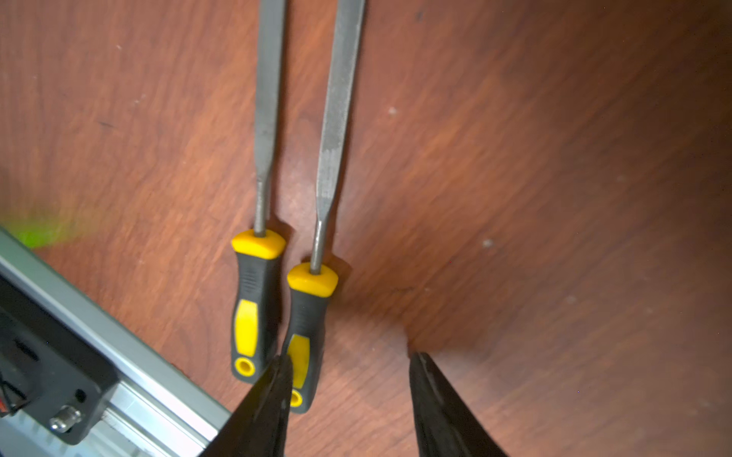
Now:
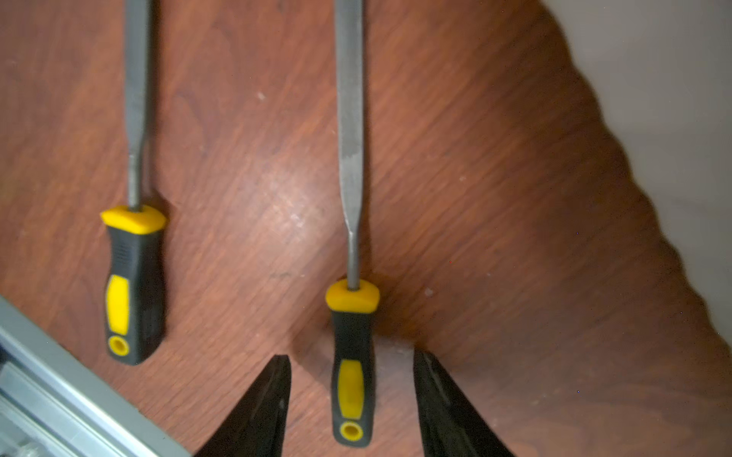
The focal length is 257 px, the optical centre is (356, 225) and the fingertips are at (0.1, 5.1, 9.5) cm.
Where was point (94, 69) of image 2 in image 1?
[216, 99]
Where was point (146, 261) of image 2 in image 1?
[270, 284]
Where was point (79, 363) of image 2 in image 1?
[189, 381]
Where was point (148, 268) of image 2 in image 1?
[271, 291]
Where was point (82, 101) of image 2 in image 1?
[203, 133]
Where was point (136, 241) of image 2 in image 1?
[263, 266]
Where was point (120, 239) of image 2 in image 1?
[249, 265]
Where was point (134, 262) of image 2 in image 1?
[261, 286]
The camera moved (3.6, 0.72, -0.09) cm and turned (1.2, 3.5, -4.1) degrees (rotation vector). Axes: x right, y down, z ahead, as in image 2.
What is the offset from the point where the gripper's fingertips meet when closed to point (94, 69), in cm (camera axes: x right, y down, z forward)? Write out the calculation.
Match in image 1: (216, 99)
Lens distortion: small
Without the rotation = (216, 99) rotated by (-1.2, -3.5, 4.1) degrees = (206, 91)
Disparity in x = 206 - 94 = 112 px
Pixels from centre = 206 - 356 = -150 px
Depth = (focal length * move right - pixels from centre * move ahead) / disparity = (257 * 3.6 - (-150) * (-0.09)) / 112 = (925.2 - 13.5) / 112 = 911.7 / 112 = 8.1 cm
Right of the camera: about -8.3 cm
Down from the camera: about -4.7 cm
From the fingertips = (right, down, depth) - fingertips = (-8.3, -4.7, 8.1) - (0.1, 5.1, 9.5) = (-8.4, -9.8, -1.4) cm
Would closing now pinch that exact spot? no
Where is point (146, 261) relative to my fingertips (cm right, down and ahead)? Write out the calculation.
Match in image 1: (270, 284)
Lens distortion: small
Without the rotation = (270, 284) rotated by (-1.2, -3.5, 4.1) degrees = (247, 284)
Disparity in x = 247 - 146 = 101 px
Pixels from centre = 247 - 356 = -109 px
Depth = (focal length * move right - pixels from centre * move ahead) / disparity = (257 * 3.6 - (-109) * (-0.09)) / 101 = (925.2 - 9.81) / 101 = 915.39 / 101 = 9.1 cm
Right of the camera = (x - centre x) * depth / focal length = (146 - 356) * 9.1 / 257 = -7.4 cm
Down from the camera = (y - centre y) * depth / focal length = (261 - 225) * 9.1 / 257 = 1.3 cm
From the fingertips = (right, down, depth) - fingertips = (-7.4, 1.3, 9.1) - (0.1, 5.1, 9.5) = (-7.5, -3.8, -0.4) cm
Would closing now pinch that exact spot? no
